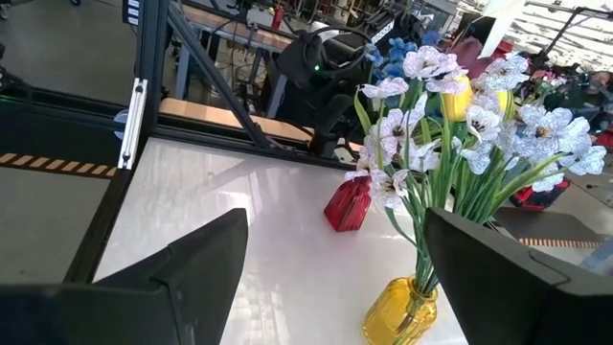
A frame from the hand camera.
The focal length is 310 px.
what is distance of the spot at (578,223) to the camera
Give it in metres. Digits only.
3.414
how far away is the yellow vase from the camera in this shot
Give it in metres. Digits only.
0.343
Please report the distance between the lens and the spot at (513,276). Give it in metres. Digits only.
0.067
